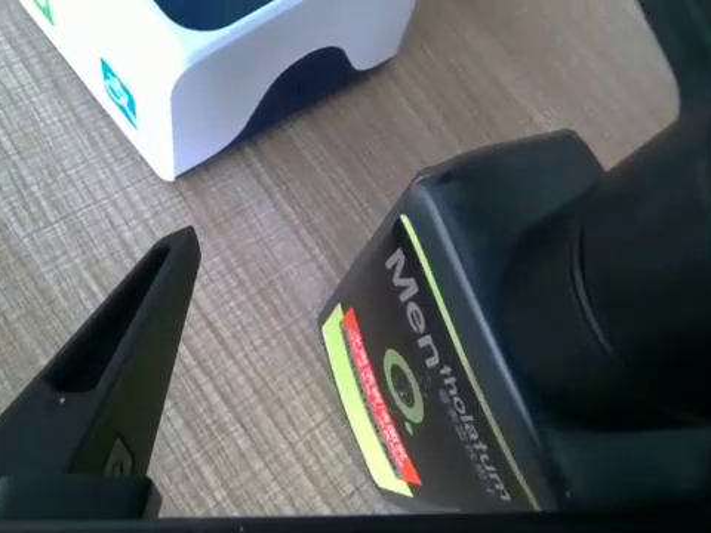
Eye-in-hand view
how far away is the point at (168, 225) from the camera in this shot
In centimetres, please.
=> 16.3 cm.
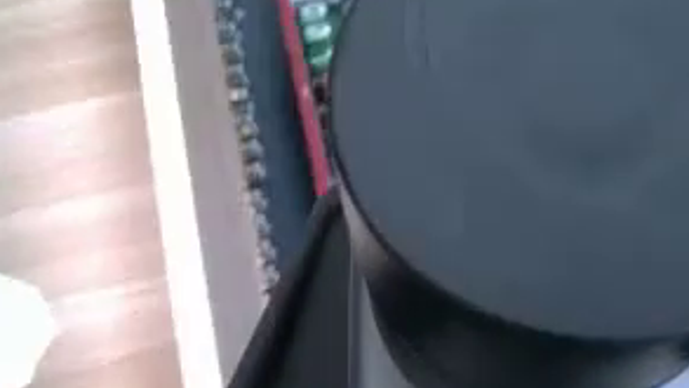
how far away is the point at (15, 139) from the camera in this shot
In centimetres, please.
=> 78.3 cm.
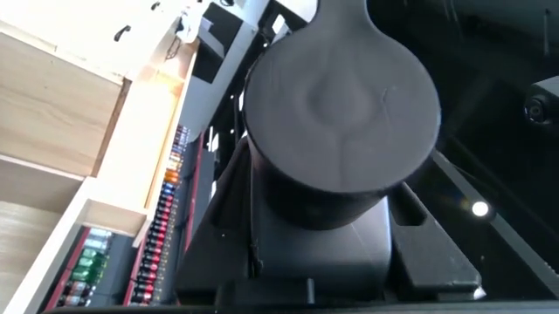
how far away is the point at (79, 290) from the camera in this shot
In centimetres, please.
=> 203.9 cm.
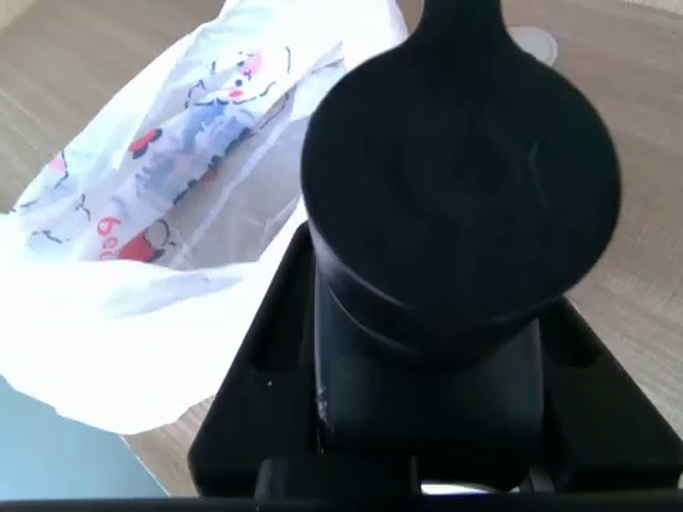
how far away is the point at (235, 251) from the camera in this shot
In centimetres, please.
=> 34.6 cm.
